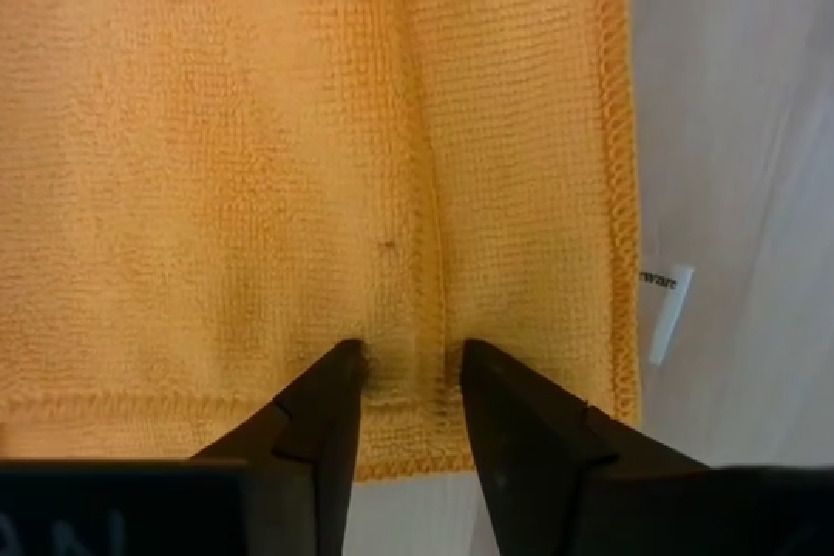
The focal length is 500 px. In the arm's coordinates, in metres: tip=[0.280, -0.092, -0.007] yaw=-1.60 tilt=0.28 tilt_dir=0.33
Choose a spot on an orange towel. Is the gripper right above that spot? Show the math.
Orange towel: pixel (403, 363)
Spot straight below the gripper: (413, 369)
Gap right in the image ≈ -0.001 m
Gap up in the image ≈ 0.002 m
Image right, in the arm's axes = (cos(yaw), sin(yaw)) = (cos(-1.60), sin(-1.60)) = (-0.029, -1.000)
Image up, in the arm's axes = (-sin(yaw), cos(yaw)) = (1.000, -0.029)
Move = gap right × image right + gap up × image up = -0.001 × (-0.029, -1.000) + 0.002 × (1.000, -0.029) = (0.002, 0.001) m
Goal = tip + move = (0.280, -0.092) + (0.002, 0.001) = (0.282, -0.091) m
Length of the move = √(0.002² + 0.001²) = 0.002 m
Lined up (within 0.02 m)? 0.002 < 0.02, so yes
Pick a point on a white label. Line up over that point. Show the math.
White label: pixel (661, 306)
Spot straight below the gripper: (413, 369)
Gap right in the image ≈ 0.052 m
Gap up in the image ≈ 0.015 m
Image right, in the arm's axes = (cos(yaw), sin(yaw)) = (cos(-1.60), sin(-1.60)) = (-0.029, -1.000)
Image up, in the arm's axes = (-sin(yaw), cos(yaw)) = (1.000, -0.029)
Move = gap right × image right + gap up × image up = 0.052 × (-0.029, -1.000) + 0.015 × (1.000, -0.029) = (0.013, -0.052) m
Goal = tip + move = (0.280, -0.092) + (0.013, -0.052) = (0.293, -0.144) m
Length of the move = √(0.013² + (-0.052)²) = 0.054 m
Already lined up (within 0.02 m)? 0.054 ≥ 0.02, so no
